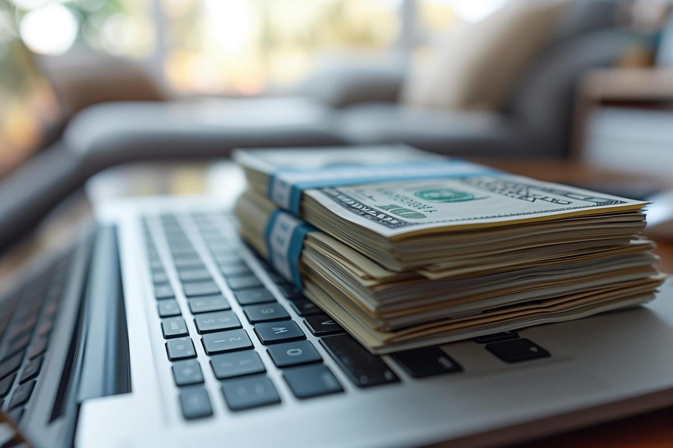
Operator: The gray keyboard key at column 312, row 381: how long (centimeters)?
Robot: 1.5
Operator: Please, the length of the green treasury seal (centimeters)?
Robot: 1.9
